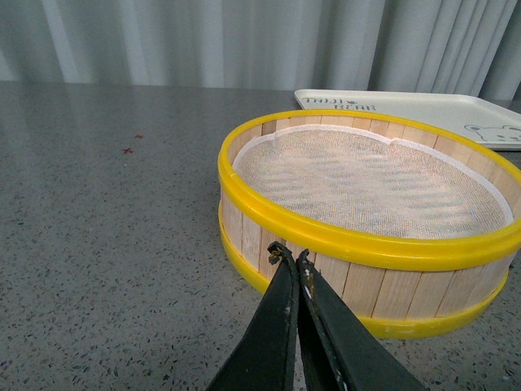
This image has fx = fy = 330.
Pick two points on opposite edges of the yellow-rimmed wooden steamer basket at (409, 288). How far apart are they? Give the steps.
Physical size ≈ 19.0 cm
Edges: (218, 158), (507, 271)
Size in the image = √((507 − 218)² + (271 − 158)²) = 310 px
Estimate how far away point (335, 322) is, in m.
0.07
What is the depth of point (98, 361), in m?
0.17
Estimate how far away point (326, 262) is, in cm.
16.9
